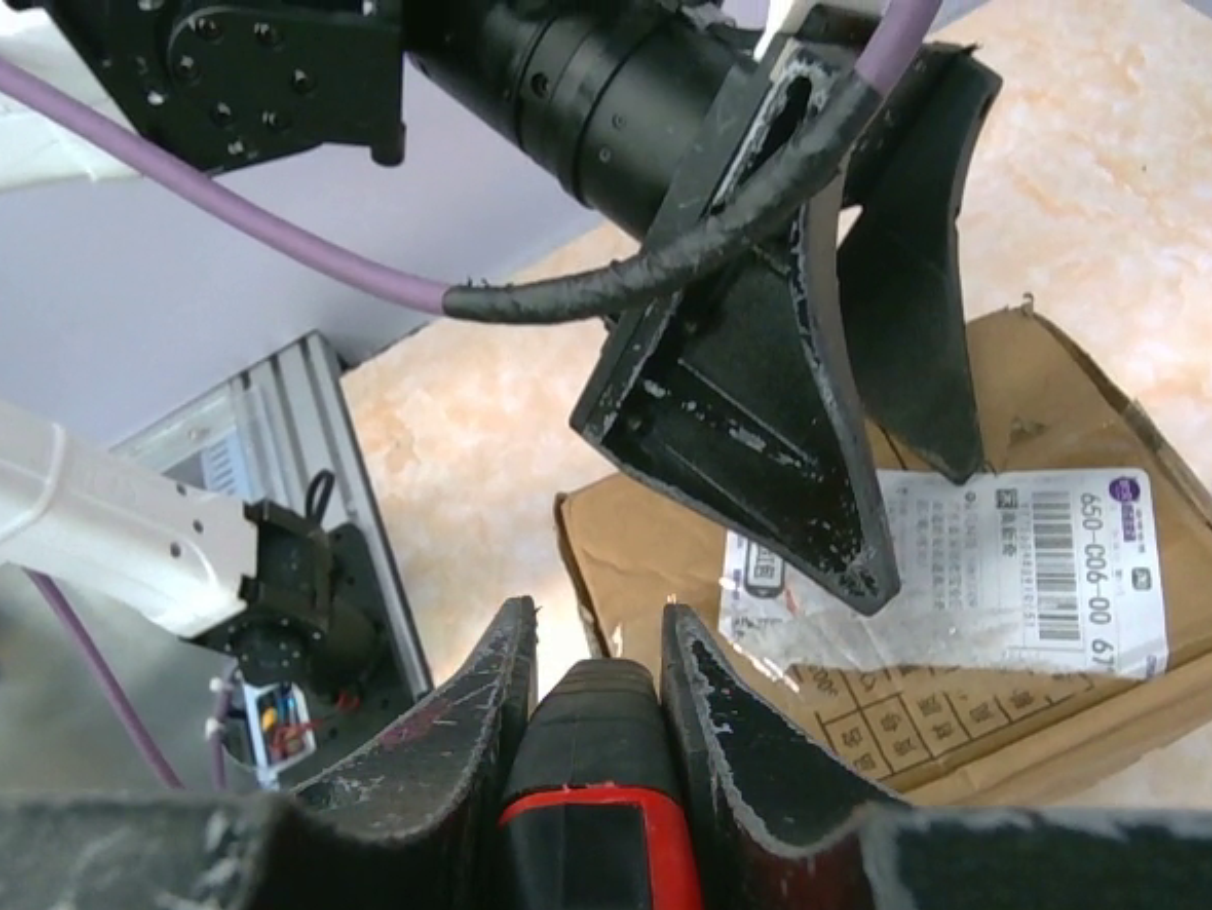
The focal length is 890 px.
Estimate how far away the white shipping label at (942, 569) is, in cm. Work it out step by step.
Physical size ≈ 5.9 cm
Edges: (942, 479), (942, 664)
Size in pixels = 664 - 479 = 185 px
Depth = focal length × physical size / size in pixels = 890 × 5.9 / 185 = 28.4 cm
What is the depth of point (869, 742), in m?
0.258
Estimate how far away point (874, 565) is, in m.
0.210
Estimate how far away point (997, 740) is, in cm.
24.9
